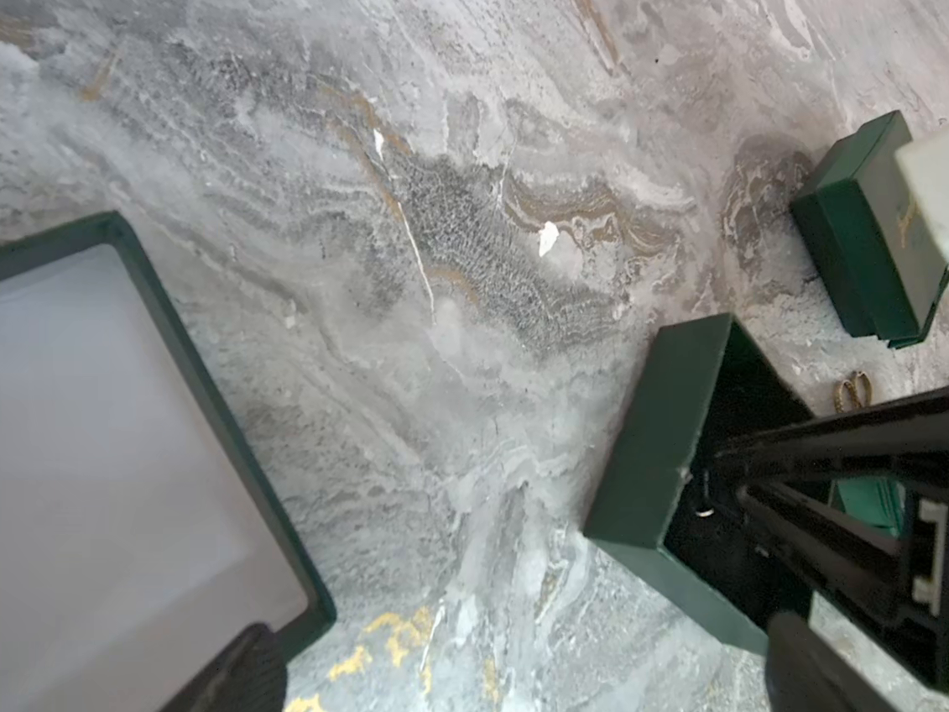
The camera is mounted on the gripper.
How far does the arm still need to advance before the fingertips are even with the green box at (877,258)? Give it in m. The approach depth from the fingertips to the green box at (877,258) is about 0.193 meters.
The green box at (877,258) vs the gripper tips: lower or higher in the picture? The green box at (877,258) is higher in the picture.
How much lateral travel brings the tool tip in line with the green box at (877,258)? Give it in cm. Taken left-right from the claw, the green box at (877,258) is located 17.0 centimeters right.
